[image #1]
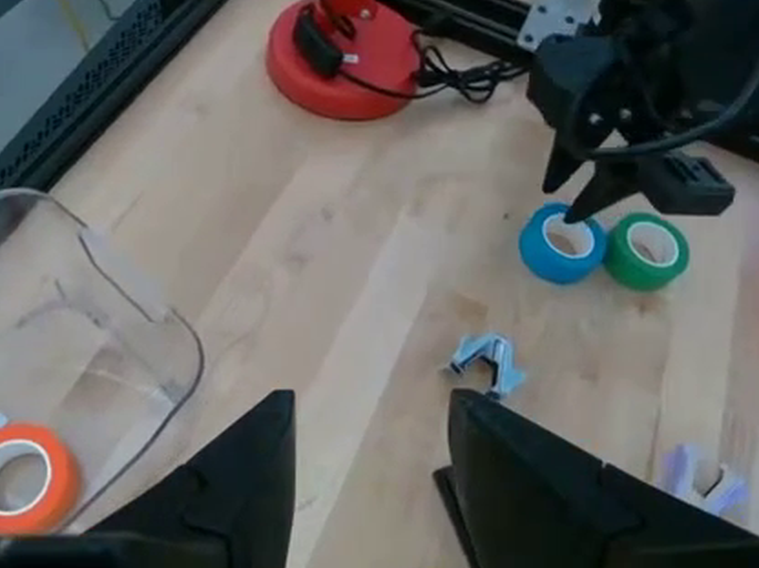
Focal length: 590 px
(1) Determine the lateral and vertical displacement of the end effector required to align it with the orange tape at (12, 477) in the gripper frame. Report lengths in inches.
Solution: 7.5 inches left; 6.3 inches down.
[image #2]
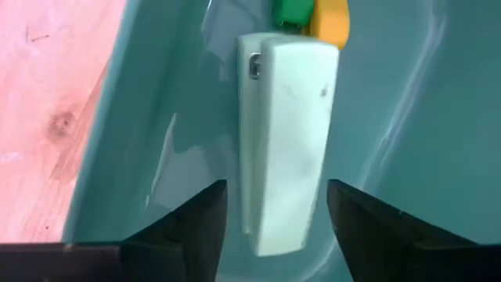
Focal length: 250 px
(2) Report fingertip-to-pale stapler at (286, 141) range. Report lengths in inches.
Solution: 0.8 inches.
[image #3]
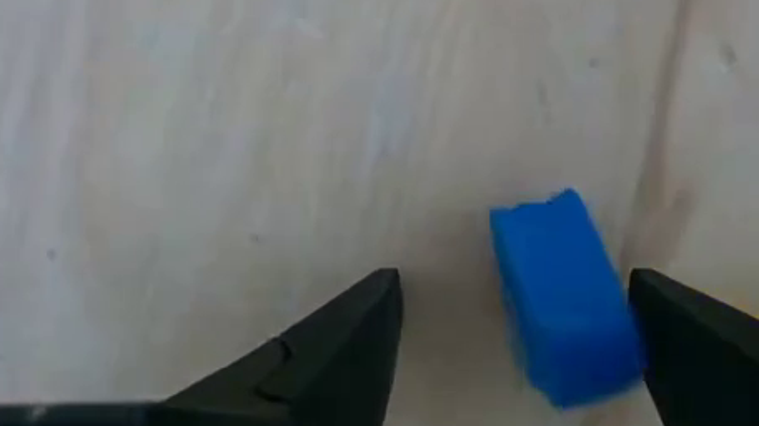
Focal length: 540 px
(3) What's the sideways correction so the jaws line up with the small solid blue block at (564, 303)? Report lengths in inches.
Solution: 0.3 inches right.
